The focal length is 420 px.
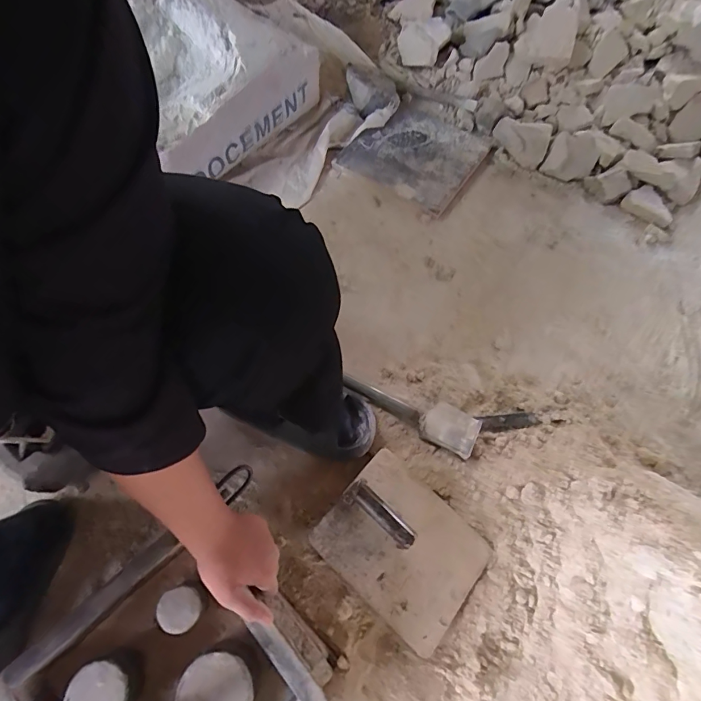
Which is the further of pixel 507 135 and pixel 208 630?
pixel 507 135

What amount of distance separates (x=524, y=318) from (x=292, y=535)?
530mm

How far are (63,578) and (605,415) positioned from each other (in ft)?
2.649

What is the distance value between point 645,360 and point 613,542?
0.363 metres

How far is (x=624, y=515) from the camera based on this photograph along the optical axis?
509mm

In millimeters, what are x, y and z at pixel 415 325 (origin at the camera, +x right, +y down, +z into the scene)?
(112, -43, 729)

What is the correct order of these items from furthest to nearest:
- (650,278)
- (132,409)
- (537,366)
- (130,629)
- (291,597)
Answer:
(650,278), (537,366), (291,597), (130,629), (132,409)

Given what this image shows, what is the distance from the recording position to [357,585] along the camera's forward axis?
53.5 cm

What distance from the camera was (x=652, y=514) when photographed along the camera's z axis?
501 millimetres

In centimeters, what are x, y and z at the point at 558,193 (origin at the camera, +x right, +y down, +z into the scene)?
(42.3, -31.9, 85.9)

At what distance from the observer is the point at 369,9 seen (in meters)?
1.017

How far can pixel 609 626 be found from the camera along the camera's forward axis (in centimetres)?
48.3

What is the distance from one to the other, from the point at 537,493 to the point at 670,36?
3.557 feet

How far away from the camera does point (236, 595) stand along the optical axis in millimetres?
428

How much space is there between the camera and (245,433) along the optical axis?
649 mm

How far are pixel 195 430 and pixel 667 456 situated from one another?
71.5 centimetres

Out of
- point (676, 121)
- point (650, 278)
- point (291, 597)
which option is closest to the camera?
point (291, 597)

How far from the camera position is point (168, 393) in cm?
29.1

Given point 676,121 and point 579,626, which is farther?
point 676,121

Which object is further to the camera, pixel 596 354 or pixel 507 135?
pixel 507 135

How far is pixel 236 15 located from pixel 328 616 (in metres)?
1.008

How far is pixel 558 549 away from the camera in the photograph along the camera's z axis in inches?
21.42

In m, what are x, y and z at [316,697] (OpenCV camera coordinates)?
(-0.034, 0.346, 0.420)
